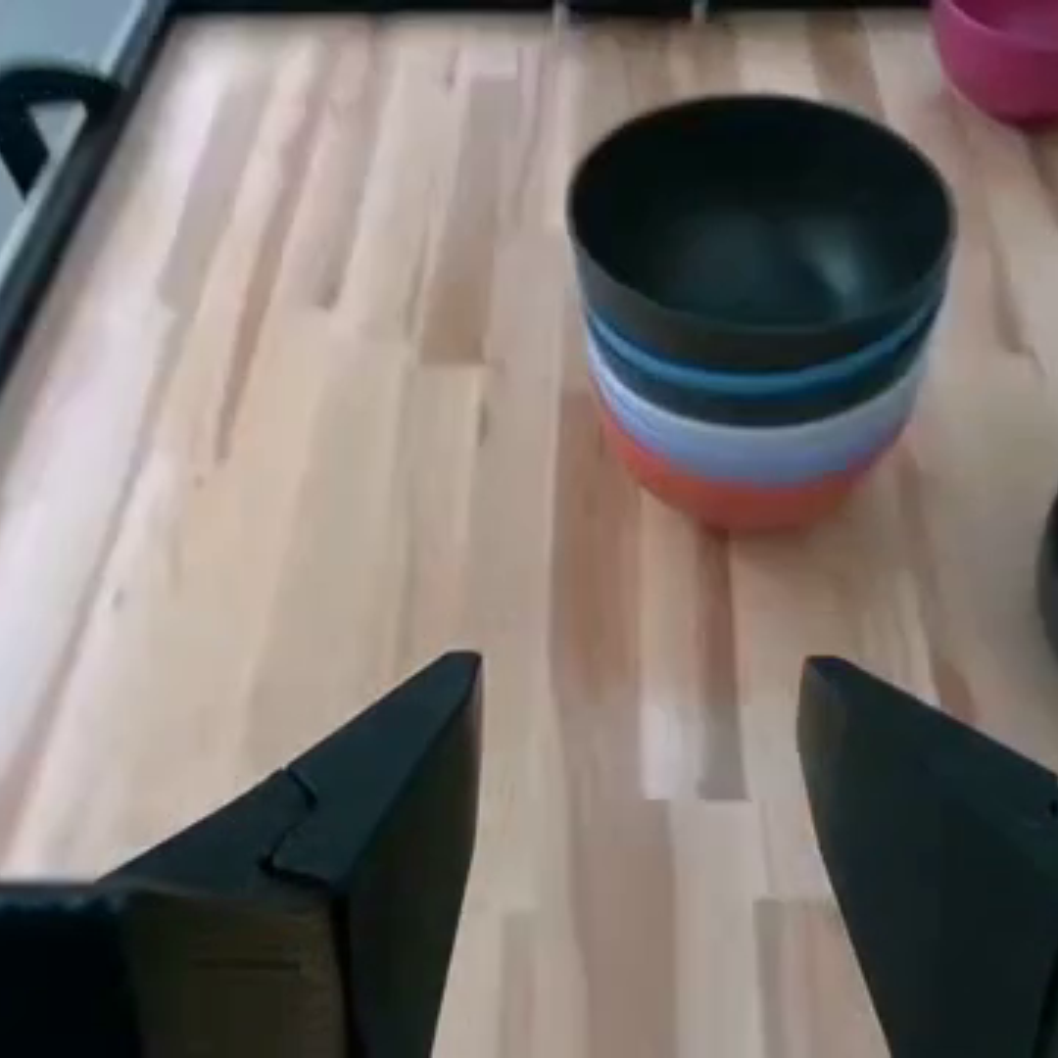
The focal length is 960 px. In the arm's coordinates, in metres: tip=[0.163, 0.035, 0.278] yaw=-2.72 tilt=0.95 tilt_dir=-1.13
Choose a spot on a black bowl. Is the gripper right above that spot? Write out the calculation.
Black bowl: at (762, 218)
Going straight down, the gripper lands at: (628, 1035)
Offset right in the image ~ 0.071 m
Offset up in the image ~ 0.322 m
Image right, in the arm's axes = (cos(yaw), sin(yaw)) = (cos(-2.72), sin(-2.72)) = (-0.912, -0.409)
Image up, in the arm's axes = (-sin(yaw), cos(yaw)) = (0.409, -0.912)
Move = offset right * image right + offset up * image up = 0.071 * (-0.912, -0.409) + 0.322 * (0.409, -0.912) = (0.067, -0.323) m
Goal = tip + move = (0.163, 0.035) + (0.067, -0.323) = (0.230, -0.288) m
Length of the move = sqrt(0.067**2 + (-0.323)**2) = 0.330 m
Lined up (within 0.02 m)? 0.330 >= 0.02, so no
